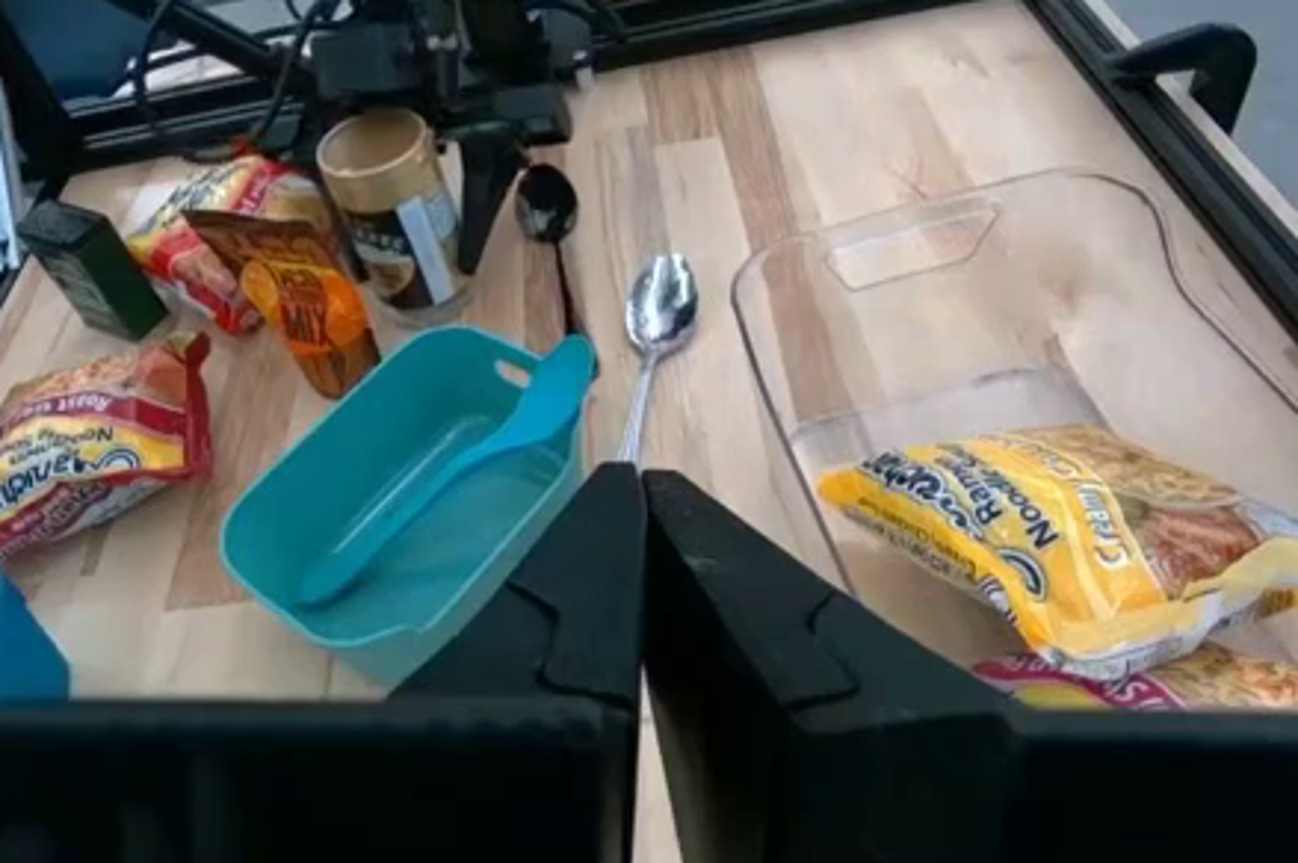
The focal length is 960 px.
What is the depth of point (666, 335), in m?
0.500
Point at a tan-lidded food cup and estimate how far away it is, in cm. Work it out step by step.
Position in the image: (379, 161)
Opposite edges: (350, 234), (450, 197)
Apparent size = √((450 − 350)² + (234 − 197)²) = 107 px
True size ≈ 5.7 cm
Depth = focal length × true size ÷ apparent size = 960 × 5.7 ÷ 107 = 51.1 cm
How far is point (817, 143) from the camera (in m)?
0.603
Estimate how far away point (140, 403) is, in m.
0.490
